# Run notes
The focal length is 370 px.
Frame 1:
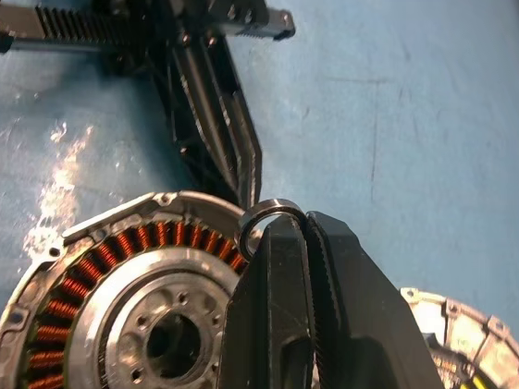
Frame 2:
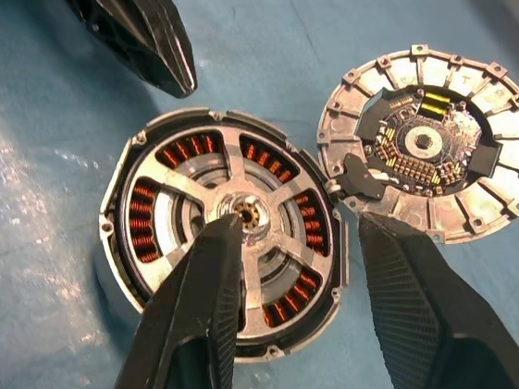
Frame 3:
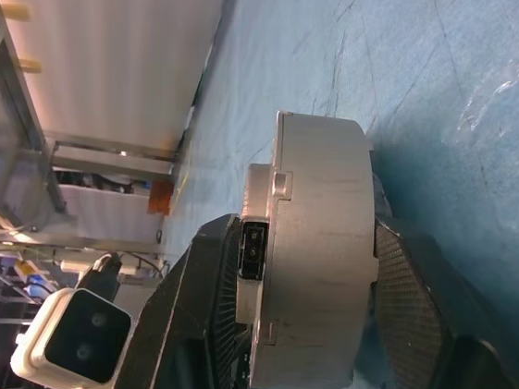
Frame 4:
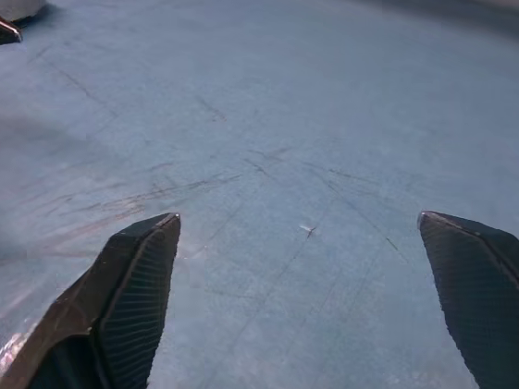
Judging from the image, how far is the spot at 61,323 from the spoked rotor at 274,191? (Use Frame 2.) Roughly 8.8 cm
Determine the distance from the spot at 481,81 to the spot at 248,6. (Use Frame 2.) Roughly 15.1 cm
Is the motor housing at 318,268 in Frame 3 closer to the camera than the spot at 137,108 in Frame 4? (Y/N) Y
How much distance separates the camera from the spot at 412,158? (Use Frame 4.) Roughly 24.9 cm
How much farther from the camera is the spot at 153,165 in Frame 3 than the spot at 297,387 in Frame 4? 88.0 cm
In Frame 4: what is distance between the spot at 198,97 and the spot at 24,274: Roughly 17.4 cm
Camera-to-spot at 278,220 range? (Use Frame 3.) Roughly 9.4 cm
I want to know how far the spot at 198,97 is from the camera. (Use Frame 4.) Roughly 28.8 cm
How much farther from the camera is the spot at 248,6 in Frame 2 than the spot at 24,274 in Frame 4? 6.0 cm
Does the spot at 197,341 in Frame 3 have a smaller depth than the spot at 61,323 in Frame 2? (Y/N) Y
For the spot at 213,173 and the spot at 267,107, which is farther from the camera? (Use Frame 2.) The spot at 267,107
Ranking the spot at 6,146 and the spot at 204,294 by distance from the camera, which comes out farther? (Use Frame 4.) The spot at 6,146
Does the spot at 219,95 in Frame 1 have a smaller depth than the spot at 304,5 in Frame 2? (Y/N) Y
